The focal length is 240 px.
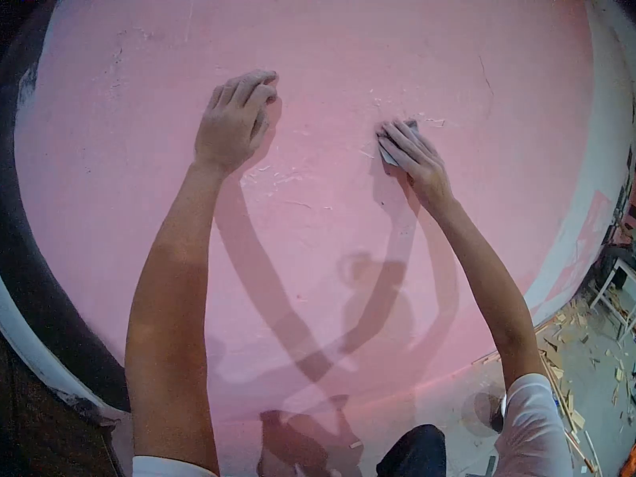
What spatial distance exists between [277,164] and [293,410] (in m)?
1.14

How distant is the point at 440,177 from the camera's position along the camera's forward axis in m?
0.34

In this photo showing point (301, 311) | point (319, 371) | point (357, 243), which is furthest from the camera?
point (319, 371)

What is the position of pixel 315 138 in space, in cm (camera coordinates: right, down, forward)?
(-0.5, -16.1, 36.9)

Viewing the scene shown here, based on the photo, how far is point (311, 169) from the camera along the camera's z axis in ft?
1.29

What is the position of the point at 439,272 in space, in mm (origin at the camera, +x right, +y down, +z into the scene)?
(337, 94, 616)

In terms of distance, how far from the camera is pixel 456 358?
111.0 centimetres

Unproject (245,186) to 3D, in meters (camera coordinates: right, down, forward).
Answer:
(-0.119, -0.085, 0.384)

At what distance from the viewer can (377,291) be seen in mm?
587

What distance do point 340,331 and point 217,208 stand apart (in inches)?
18.24

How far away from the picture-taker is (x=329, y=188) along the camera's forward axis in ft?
1.37

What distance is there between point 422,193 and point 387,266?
0.23 metres

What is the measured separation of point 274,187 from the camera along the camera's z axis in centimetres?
39.6

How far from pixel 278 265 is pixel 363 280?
0.20m

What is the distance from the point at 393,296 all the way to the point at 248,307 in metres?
0.37

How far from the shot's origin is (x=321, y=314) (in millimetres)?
589

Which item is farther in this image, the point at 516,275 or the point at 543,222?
the point at 516,275

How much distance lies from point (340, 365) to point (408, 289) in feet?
1.24

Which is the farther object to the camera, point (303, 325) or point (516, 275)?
point (516, 275)

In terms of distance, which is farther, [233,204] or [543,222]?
[543,222]

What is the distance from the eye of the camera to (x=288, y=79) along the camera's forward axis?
0.33 metres

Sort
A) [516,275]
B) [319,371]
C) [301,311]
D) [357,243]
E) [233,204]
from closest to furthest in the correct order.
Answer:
[233,204], [357,243], [301,311], [319,371], [516,275]

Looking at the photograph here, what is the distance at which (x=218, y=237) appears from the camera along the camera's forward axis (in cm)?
41.8
